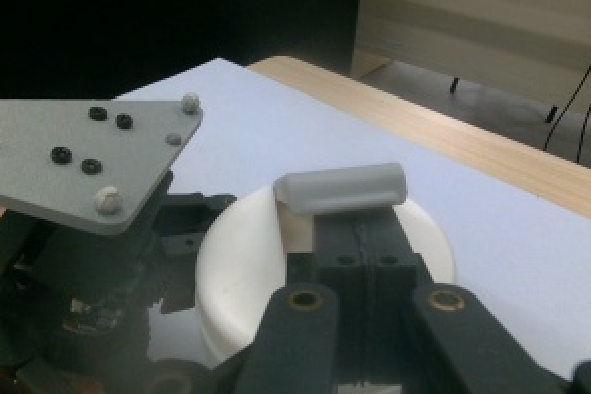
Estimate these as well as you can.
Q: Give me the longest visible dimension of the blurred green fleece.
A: No blurred green fleece in this image
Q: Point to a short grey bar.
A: <340, 189>
